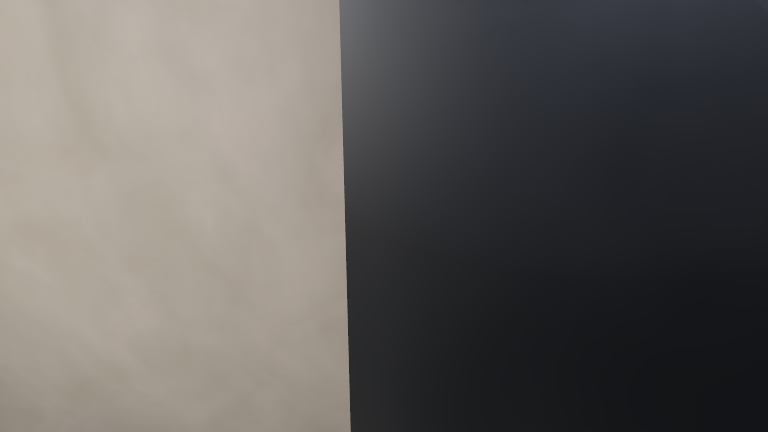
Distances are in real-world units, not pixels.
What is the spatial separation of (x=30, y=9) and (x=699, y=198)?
1187 millimetres

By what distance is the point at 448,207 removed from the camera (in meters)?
0.142

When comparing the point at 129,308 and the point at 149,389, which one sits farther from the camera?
the point at 149,389

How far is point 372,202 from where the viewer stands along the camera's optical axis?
0.144 m

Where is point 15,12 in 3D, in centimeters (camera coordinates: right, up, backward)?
(-84.9, 46.9, -67.7)

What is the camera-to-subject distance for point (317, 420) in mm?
1142

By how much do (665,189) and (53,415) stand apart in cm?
213.3

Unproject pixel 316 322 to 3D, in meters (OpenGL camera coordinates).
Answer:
(-0.219, -0.346, -0.954)

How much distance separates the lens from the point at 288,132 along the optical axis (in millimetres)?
729

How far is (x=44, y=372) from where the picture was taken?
3.846ft

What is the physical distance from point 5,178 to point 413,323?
1310 millimetres

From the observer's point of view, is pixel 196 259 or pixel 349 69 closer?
pixel 349 69

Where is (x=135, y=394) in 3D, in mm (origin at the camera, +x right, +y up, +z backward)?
(-995, -715, -1176)

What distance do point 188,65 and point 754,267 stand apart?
92.0 cm

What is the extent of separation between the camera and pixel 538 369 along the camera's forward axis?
17.6cm

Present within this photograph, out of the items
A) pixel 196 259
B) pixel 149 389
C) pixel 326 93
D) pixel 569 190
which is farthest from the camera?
pixel 149 389

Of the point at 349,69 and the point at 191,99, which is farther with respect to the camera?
the point at 191,99

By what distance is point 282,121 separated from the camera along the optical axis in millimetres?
720

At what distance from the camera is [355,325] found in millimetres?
175

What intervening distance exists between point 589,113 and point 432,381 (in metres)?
0.170

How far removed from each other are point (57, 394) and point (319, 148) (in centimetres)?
157.8

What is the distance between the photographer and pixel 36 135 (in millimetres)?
788

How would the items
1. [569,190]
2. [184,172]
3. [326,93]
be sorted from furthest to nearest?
1. [184,172]
2. [326,93]
3. [569,190]
